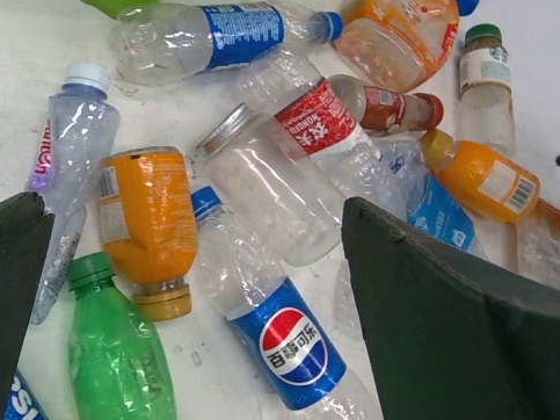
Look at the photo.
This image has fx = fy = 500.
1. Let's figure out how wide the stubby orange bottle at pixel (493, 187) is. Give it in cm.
6.2 cm
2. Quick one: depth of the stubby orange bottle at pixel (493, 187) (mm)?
491 mm
